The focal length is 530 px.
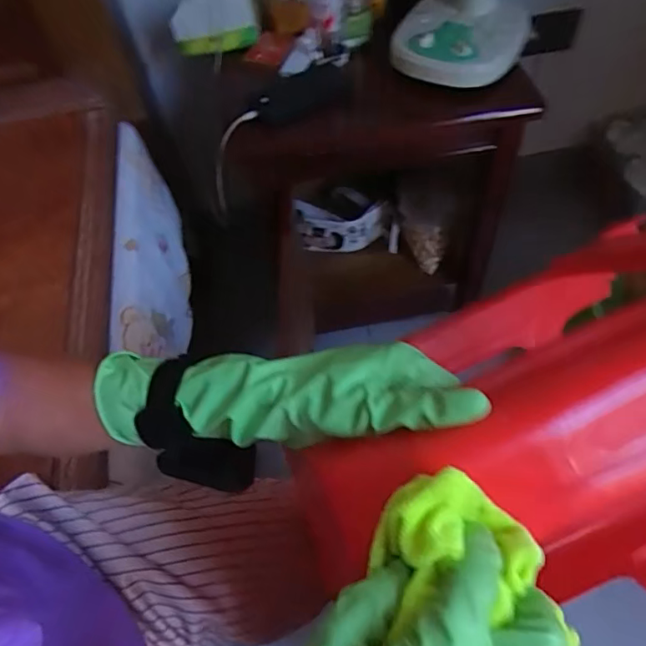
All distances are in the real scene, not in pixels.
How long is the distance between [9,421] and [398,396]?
0.804 ft

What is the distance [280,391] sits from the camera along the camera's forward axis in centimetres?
31.8

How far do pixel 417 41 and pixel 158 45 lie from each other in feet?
1.689

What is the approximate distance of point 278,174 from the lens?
2.816 ft

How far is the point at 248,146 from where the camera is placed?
834 mm

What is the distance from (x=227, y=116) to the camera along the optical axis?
3.286 feet

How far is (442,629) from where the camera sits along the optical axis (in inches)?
8.04

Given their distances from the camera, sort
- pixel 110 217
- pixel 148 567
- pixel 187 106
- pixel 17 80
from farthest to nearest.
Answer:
pixel 187 106 → pixel 17 80 → pixel 110 217 → pixel 148 567

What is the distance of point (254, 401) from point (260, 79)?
736 millimetres

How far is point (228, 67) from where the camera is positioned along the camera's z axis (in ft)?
3.013

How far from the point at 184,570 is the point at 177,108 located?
90.3 cm

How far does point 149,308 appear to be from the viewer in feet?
2.439

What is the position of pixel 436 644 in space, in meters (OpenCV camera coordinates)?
(0.043, 0.121, 0.201)

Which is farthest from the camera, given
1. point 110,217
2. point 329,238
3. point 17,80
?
point 329,238

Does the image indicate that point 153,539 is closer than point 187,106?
Yes

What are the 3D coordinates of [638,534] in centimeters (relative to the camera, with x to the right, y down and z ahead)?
(37.2, 24.9, 62.4)

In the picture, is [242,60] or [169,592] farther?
[242,60]

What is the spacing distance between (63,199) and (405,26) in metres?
0.615

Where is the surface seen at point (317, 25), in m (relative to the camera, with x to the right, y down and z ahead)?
(-0.008, -0.461, 0.822)

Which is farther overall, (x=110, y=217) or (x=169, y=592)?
(x=110, y=217)

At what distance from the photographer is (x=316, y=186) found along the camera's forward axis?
4.162 feet

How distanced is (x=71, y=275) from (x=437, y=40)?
0.629 metres

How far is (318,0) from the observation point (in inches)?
30.54
